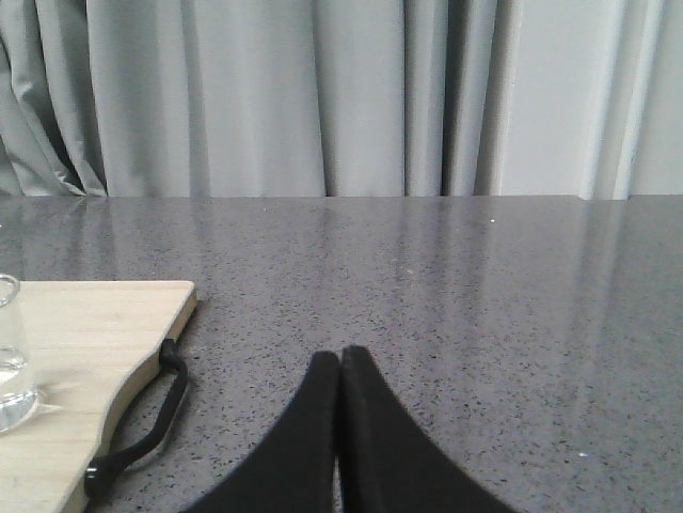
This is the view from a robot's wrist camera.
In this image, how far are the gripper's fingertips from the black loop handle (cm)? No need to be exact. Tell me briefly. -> My estimate: 16 centimeters.
